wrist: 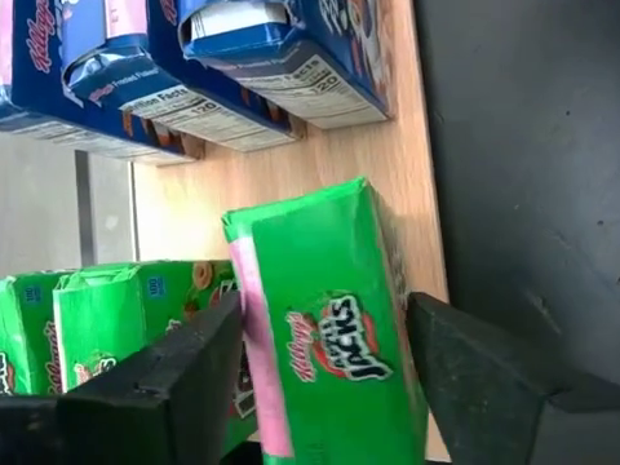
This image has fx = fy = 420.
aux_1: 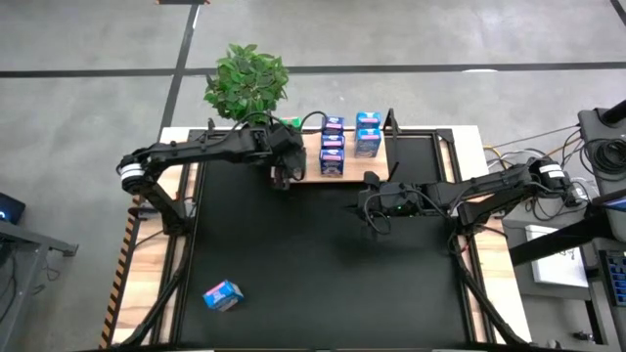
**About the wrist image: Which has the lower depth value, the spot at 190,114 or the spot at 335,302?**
The spot at 335,302.

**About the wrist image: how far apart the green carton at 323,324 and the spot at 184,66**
Approx. 10.0 centimetres.

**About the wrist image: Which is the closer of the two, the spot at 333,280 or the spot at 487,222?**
The spot at 333,280.

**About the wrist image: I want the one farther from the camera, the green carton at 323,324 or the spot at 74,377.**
The spot at 74,377.

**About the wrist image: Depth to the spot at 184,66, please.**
Approx. 14.0 centimetres.

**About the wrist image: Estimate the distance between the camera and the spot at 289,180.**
Approx. 23.8 centimetres.

